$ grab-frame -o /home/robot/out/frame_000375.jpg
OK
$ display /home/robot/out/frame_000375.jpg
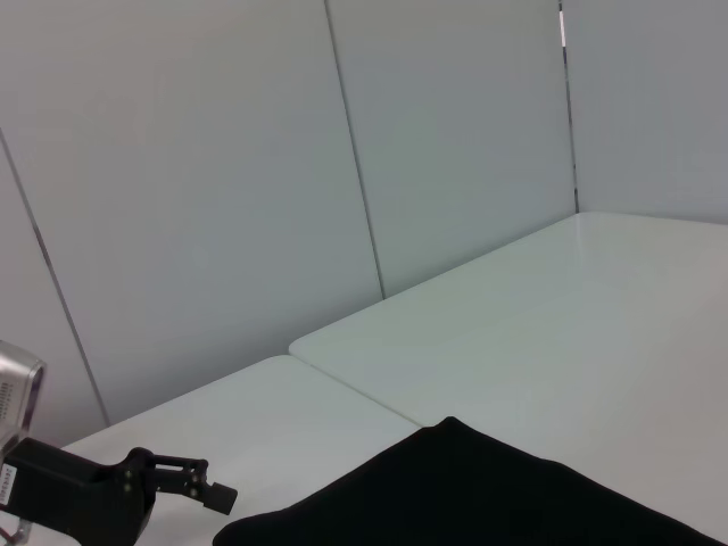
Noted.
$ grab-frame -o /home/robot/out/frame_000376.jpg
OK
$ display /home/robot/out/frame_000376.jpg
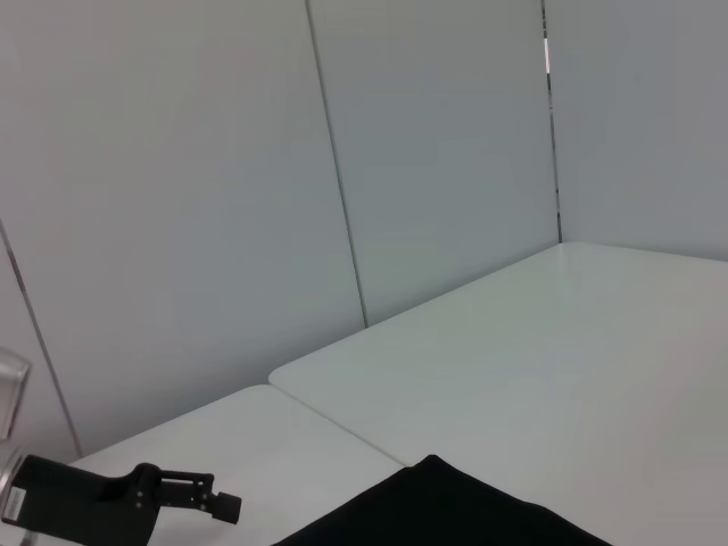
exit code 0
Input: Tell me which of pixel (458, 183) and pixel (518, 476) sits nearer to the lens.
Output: pixel (518, 476)
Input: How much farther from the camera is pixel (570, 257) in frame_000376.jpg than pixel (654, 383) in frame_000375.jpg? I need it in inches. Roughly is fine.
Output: 17
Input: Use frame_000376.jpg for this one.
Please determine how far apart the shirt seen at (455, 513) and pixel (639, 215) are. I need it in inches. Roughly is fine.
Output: 25
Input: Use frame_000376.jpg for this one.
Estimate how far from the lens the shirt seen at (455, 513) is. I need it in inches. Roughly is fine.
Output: 21
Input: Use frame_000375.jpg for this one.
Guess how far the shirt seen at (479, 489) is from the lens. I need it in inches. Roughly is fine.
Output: 21
